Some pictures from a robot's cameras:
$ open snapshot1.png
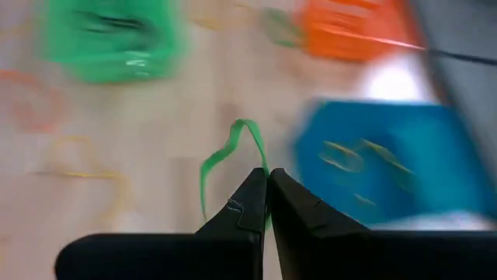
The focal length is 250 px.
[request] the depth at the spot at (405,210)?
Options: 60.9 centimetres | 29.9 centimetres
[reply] 29.9 centimetres
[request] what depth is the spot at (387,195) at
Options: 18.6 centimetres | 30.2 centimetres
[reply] 30.2 centimetres
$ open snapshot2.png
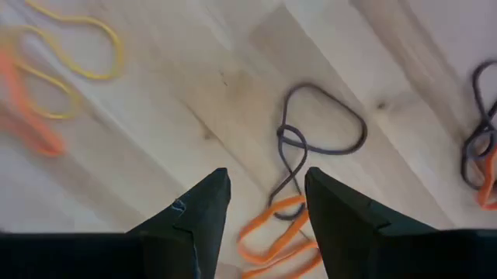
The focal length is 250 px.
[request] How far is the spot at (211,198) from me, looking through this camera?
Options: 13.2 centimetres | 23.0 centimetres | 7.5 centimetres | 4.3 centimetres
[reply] 7.5 centimetres
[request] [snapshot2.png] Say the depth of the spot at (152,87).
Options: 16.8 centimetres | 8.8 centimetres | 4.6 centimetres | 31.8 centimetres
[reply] 16.8 centimetres
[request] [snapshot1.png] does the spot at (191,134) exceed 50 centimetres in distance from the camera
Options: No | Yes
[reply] No
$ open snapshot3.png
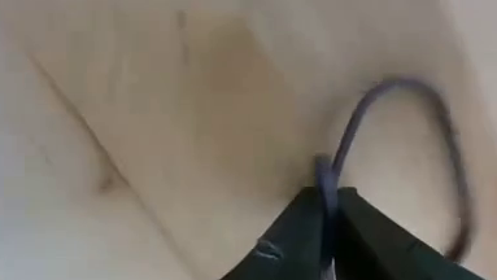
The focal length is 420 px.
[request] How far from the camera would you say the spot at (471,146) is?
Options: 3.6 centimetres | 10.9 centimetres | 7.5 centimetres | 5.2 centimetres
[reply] 10.9 centimetres
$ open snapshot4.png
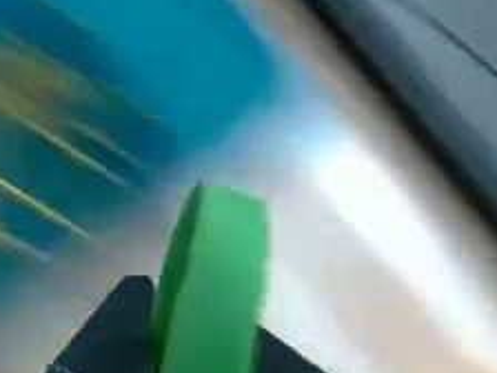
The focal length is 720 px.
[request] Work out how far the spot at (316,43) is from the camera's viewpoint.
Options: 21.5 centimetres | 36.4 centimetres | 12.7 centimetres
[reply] 36.4 centimetres
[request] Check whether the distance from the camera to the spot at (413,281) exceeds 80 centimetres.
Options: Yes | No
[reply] No
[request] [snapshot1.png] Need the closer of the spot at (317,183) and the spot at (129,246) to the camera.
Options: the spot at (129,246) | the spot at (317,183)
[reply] the spot at (129,246)
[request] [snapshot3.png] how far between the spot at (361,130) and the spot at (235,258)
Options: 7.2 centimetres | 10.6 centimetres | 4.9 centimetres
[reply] 4.9 centimetres
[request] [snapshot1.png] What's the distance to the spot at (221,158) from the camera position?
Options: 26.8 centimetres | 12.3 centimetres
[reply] 26.8 centimetres
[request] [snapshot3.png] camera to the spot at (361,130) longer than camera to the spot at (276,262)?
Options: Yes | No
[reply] Yes
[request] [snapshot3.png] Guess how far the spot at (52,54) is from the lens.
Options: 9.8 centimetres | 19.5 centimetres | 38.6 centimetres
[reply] 9.8 centimetres
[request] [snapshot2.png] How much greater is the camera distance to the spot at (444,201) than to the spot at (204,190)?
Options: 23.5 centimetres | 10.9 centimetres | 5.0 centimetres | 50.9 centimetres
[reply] 10.9 centimetres
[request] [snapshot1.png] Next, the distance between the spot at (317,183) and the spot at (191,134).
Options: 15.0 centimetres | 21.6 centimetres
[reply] 15.0 centimetres
